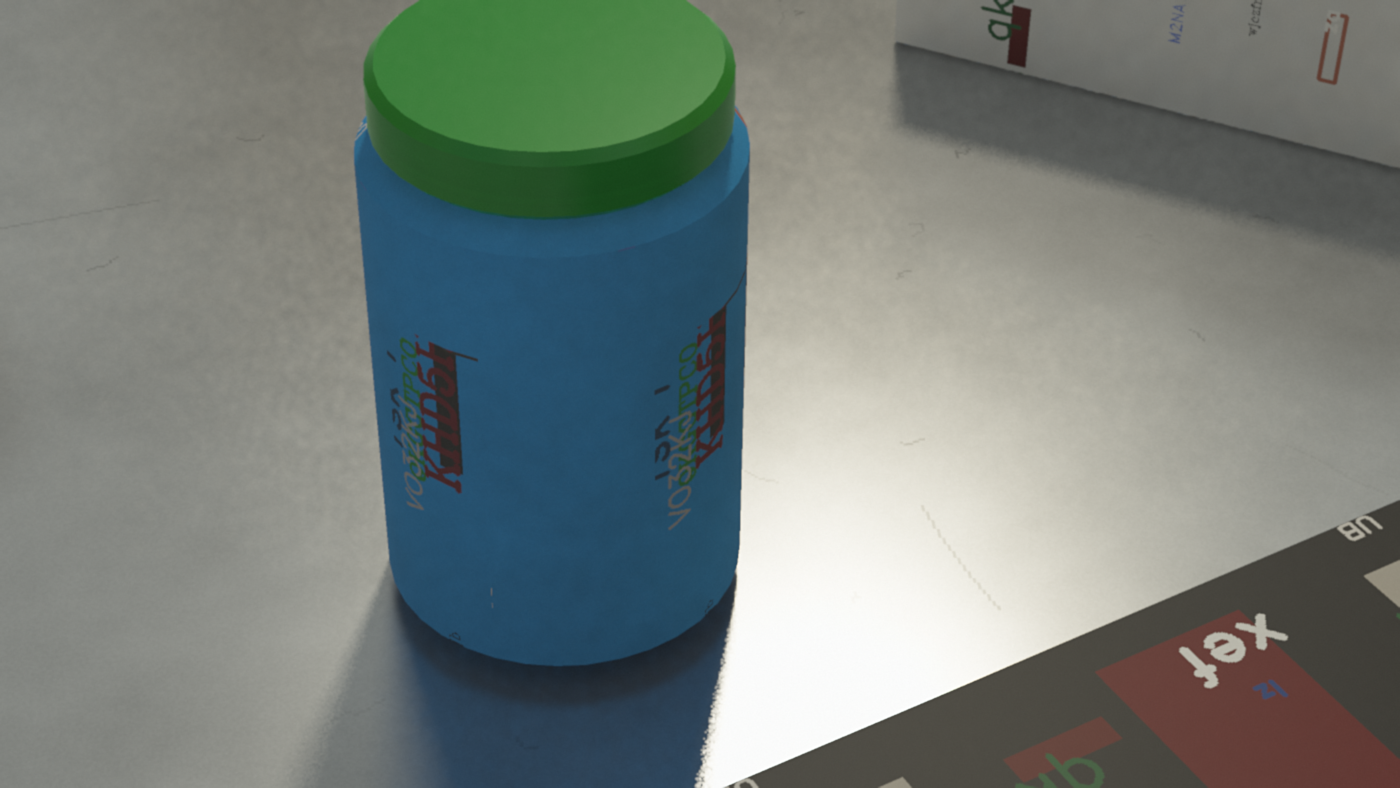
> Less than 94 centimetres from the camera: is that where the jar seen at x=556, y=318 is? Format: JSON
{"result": true}
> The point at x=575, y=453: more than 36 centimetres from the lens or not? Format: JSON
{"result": true}
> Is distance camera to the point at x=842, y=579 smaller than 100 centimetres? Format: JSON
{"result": true}
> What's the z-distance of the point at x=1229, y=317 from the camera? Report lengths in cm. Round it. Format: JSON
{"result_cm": 66}
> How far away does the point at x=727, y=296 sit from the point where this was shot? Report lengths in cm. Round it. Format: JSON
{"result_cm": 51}
